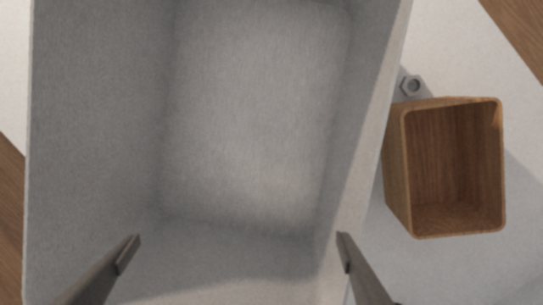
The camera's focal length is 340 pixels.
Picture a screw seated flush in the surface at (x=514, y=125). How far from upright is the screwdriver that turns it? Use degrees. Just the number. 0
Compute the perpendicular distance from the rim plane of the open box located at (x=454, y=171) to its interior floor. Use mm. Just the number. 125
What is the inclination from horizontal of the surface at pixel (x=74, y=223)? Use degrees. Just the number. 90
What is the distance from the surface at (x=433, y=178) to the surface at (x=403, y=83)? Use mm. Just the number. 169
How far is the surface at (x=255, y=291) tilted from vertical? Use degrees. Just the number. 0
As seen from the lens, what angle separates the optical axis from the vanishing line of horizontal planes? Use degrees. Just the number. 79
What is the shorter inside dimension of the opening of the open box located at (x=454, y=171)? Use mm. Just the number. 117
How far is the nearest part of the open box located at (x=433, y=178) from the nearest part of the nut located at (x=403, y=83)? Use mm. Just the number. 8
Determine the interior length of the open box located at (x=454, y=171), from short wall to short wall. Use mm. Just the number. 172
